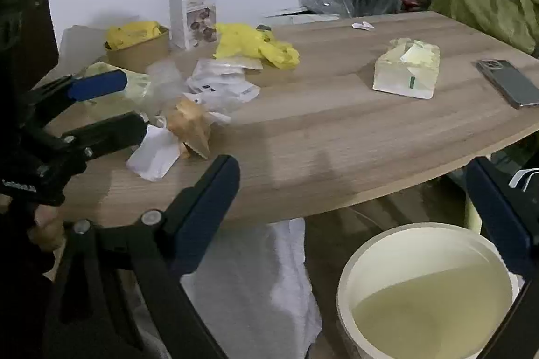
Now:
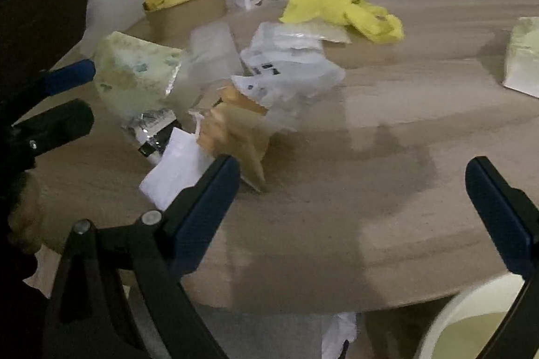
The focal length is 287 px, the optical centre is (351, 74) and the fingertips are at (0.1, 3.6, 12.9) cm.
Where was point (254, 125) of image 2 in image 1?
[201, 117]
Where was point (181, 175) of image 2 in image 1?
[157, 153]
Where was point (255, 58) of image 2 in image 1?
[196, 82]
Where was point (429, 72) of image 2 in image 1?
[318, 85]
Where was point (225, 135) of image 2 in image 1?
[185, 123]
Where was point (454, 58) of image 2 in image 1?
[340, 74]
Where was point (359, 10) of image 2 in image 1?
[269, 46]
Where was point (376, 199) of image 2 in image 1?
[278, 156]
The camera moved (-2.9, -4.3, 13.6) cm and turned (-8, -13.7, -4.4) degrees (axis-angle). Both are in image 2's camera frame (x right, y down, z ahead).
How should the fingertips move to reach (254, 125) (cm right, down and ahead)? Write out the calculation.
Same point in image 1: (201, 117)
Lens distortion: noticeable, but triangulation still works here
With the camera's turn undone = (201, 117) rotated by (8, 13.7, 4.4) degrees = (280, 66)
Parallax in y = 66 − 125 = -59 px
Pixels from centre = 66 − 74 = -8 px
Depth = (focal length × move down − pixels from centre × move ahead) ÷ parallax = (287 × (-4.3) − (-8) × 13.6) ÷ (-59) = (-1234.1 − (-108.8)) ÷ (-59) = -1125.3 ÷ (-59) = 19.1 cm
Right of the camera ≈ -6.7 cm
Down from the camera ≈ 3.5 cm
From the fingertips = (right, down, depth) − fingertips = (-6.7, 3.5, 19.1) − (0.1, 3.6, 12.9) = (-6.8, -0.1, 6.2) cm
Would the fingertips close on that exact spot? no
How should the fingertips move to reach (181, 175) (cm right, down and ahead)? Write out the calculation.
Same point in image 1: (157, 153)
Lens distortion: noticeable, but triangulation still works here
With the camera's turn undone = (157, 153) rotated by (8, 13.7, 4.4) degrees = (244, 94)
Parallax in y = 94 − 175 = -81 px
Pixels from centre = 94 − 74 = 20 px
Depth = (focal length × move down − pixels from centre × move ahead) ÷ parallax = (287 × (-4.3) − 20 × 13.6) ÷ (-81) = (-1234.1 − 272) ÷ (-81) = -1506.1 ÷ (-81) = 18.6 cm
Right of the camera ≈ -13.3 cm
Down from the camera ≈ 7.9 cm
From the fingertips = (right, down, depth) − fingertips = (-13.3, 7.9, 18.6) − (0.1, 3.6, 12.9) = (-13.4, 4.3, 5.7) cm
Would the fingertips close on that exact spot? no
